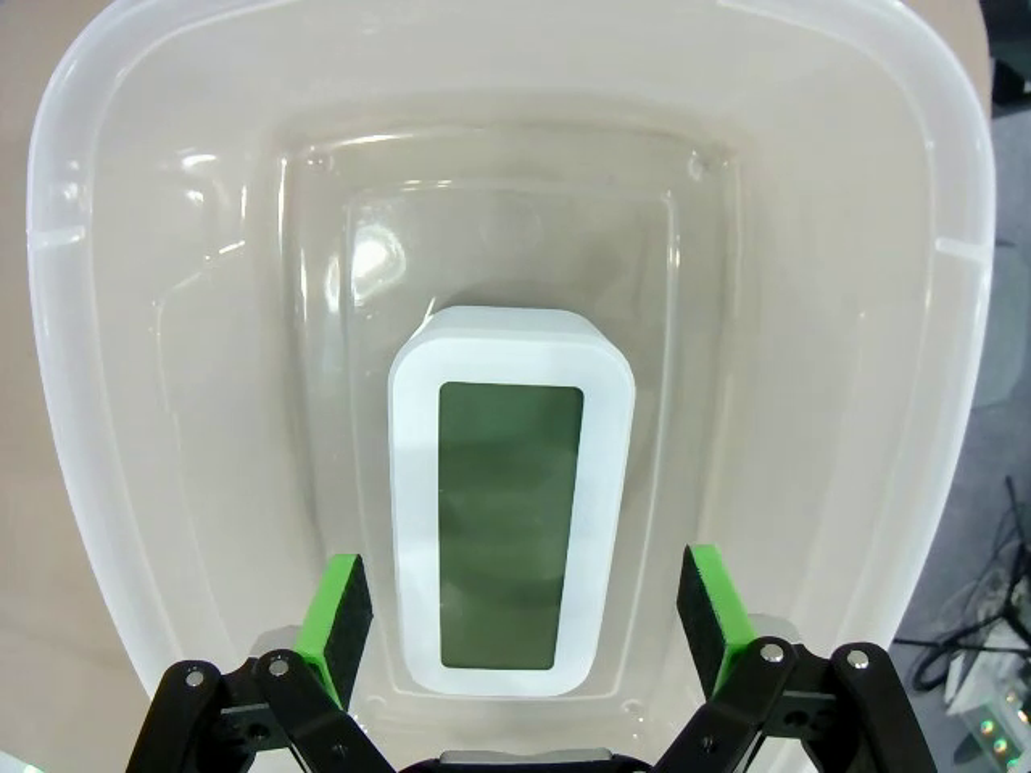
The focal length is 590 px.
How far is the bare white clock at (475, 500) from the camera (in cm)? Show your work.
Physical size ~ 6.7 cm
Endpoints: (394, 499), (619, 504)
Size in the image = sqrt((619 - 394)**2 + (504 - 499)**2) = 225 px
Depth = focal length * physical size / size in the image = 590 * 6.7 / 225 = 17.6 cm
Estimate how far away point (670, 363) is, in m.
0.207
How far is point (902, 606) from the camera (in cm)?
13.0
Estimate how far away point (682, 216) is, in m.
0.189
